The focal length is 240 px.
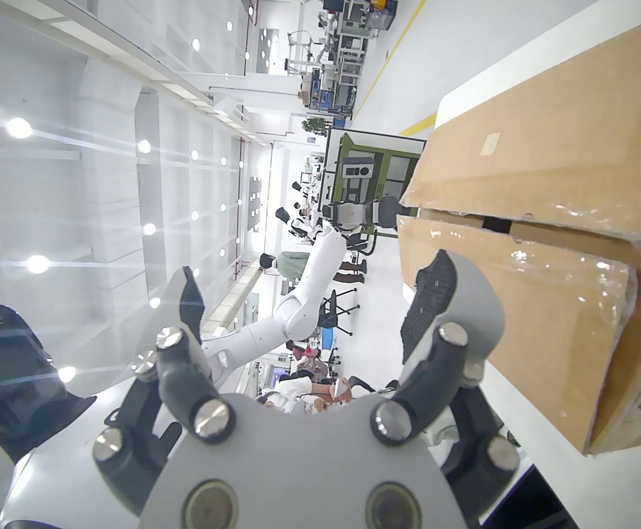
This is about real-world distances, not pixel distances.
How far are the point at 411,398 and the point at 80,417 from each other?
0.508 meters

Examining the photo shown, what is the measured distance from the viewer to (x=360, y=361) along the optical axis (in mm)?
3093

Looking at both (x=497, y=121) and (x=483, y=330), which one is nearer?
(x=483, y=330)

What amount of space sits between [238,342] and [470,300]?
23.87 inches

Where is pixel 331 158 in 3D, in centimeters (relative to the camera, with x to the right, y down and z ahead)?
(17.8, -82.6, 200.5)

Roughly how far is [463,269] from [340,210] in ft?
1.313

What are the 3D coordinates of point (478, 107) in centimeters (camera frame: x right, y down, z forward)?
(17.3, -15.1, 22.6)

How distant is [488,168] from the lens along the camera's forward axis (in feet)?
0.670

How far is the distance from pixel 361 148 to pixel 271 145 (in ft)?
19.468

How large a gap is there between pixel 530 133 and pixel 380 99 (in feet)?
13.164

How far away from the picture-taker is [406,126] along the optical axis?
2.413m

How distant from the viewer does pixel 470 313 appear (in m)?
0.072

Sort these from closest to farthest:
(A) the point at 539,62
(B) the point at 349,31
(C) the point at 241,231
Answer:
(A) the point at 539,62
(B) the point at 349,31
(C) the point at 241,231

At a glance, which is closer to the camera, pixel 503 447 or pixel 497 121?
pixel 503 447

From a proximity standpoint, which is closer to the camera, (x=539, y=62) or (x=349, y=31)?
(x=539, y=62)

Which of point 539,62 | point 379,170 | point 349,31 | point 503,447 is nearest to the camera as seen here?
point 503,447

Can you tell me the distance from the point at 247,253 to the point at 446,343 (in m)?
7.515

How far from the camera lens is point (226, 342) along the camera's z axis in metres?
0.590

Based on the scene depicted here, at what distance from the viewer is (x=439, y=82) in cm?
182.6

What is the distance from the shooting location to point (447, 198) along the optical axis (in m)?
0.256

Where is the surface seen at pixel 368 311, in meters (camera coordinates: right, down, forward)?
(0.756, 0.733, 3.121)

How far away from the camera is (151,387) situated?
0.075 metres

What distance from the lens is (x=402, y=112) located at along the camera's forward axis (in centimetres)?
254.4
